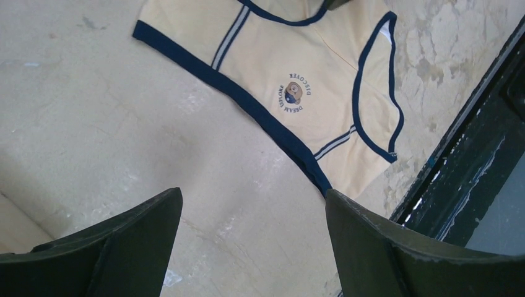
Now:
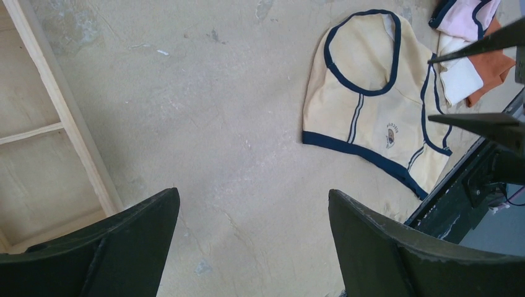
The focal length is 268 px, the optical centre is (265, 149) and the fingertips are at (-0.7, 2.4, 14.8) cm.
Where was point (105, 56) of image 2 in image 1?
out of view
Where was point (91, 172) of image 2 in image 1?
out of view
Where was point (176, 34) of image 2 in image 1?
[39, 38]
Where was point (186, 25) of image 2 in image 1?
[48, 23]
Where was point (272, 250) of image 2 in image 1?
[249, 241]
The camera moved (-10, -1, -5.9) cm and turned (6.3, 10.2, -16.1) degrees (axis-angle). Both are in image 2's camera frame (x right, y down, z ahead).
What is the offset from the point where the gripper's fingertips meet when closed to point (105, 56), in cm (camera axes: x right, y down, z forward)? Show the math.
In image 1: out of view, so can't triangulate
Estimated depth ≈ 22.0 cm
Right of the camera ≈ -13.3 cm
Down from the camera ≈ -7.7 cm
From the fingertips = (right, down, depth) − fingertips = (-13.3, -7.7, 22.0) − (-0.7, 2.4, 14.8) = (-12.6, -10.1, 7.2) cm
Between the fingers? no
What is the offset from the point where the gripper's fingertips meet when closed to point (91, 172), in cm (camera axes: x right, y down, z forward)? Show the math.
In image 1: out of view, so can't triangulate
Estimated depth ≈ 17.7 cm
Right of the camera ≈ -11.7 cm
Down from the camera ≈ 1.5 cm
From the fingertips = (right, down, depth) − fingertips = (-11.7, 1.5, 17.7) − (-0.7, 2.4, 14.8) = (-11.0, -0.9, 2.9) cm
Between the fingers? no
